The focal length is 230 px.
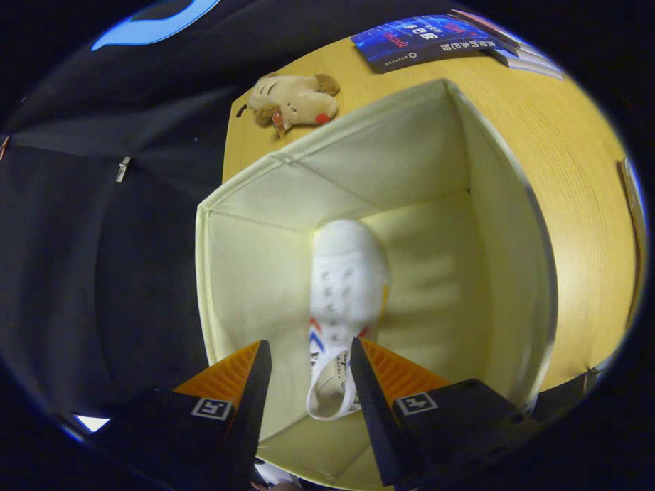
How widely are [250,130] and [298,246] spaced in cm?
38.1

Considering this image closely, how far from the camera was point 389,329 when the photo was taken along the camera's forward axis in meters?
0.232

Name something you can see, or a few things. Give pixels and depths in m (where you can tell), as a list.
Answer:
- white shoe [347, 278]: 0.233 m
- open cream storage box [390, 150]
- tan plush toy [294, 100]: 0.284 m
- wooden table [567, 185]

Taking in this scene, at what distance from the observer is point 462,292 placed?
19.4 cm

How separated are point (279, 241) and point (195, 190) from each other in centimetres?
68.0

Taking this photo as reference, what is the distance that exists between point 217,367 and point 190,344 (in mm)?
772

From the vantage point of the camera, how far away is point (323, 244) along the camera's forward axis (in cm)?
25.4

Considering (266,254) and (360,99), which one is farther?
(360,99)

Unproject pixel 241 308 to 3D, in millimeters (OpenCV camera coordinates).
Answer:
(-70, 59, 176)

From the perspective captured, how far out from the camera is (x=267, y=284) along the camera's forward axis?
0.674 feet

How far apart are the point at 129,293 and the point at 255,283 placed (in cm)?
67.9

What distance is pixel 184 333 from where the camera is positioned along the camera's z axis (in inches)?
25.43

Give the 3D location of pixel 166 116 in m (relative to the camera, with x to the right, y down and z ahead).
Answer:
(-0.521, -0.505, 0.515)

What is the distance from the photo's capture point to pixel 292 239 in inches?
9.60

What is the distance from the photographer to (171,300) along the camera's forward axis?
63.5cm

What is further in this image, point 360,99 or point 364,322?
point 360,99

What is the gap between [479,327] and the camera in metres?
0.178
